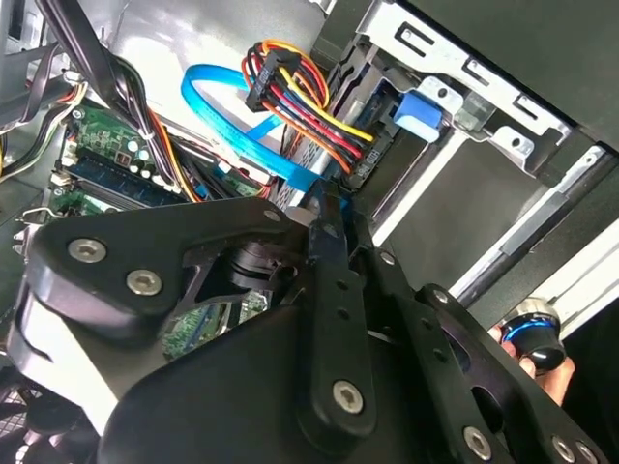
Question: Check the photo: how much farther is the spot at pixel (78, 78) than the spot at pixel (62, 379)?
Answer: 0.168m

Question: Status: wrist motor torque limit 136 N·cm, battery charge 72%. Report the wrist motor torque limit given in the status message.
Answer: 136 N·cm

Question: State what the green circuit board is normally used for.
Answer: Connecting and running electronic components

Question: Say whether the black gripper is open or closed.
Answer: The gripper looks closed or nearly closed, with its fingertips close together.

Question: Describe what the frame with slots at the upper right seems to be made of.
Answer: It seems to be made of bare metal.

